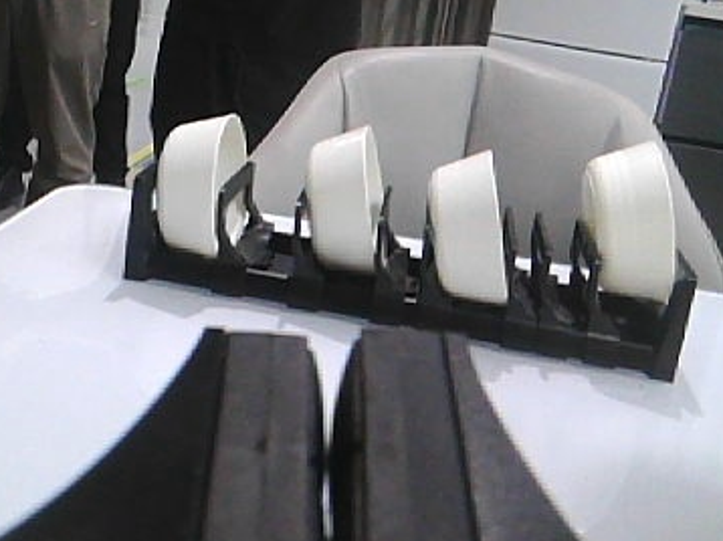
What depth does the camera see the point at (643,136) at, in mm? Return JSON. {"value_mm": 1015}
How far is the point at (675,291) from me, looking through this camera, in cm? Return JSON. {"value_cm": 69}
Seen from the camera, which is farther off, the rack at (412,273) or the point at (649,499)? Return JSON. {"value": "rack at (412,273)"}
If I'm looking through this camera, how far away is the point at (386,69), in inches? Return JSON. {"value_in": 41}
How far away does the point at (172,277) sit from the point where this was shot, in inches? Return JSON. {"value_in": 29}
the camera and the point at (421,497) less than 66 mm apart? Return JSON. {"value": false}
